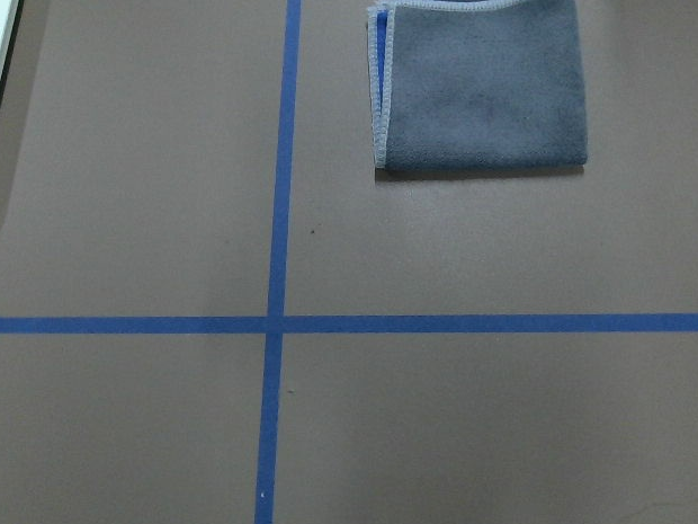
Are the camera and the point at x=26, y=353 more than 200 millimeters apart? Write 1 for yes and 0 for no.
1
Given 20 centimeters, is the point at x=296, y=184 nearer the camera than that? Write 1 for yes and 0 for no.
0
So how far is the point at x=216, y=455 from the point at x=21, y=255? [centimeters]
18.3 centimeters.
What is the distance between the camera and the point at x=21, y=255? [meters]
0.336 meters.
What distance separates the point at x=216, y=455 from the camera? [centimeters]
29.3 centimeters.
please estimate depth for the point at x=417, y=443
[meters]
0.283 meters.
